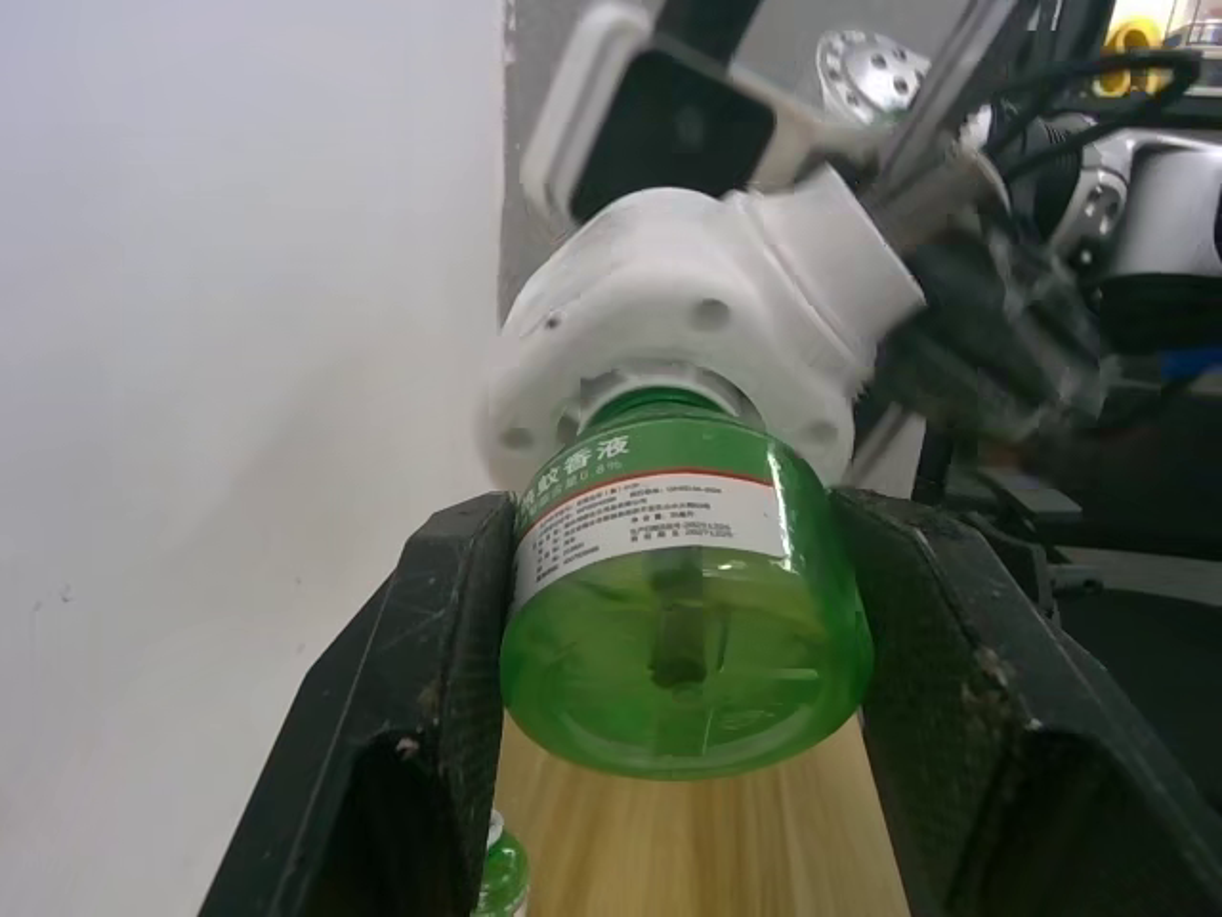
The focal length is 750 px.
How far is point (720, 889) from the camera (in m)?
0.362
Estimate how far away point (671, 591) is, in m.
0.075
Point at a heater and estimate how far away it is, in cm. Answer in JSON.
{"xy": [697, 333], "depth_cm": 11.1}
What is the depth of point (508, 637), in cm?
7.9
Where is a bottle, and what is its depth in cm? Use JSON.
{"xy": [678, 610], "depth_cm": 7.6}
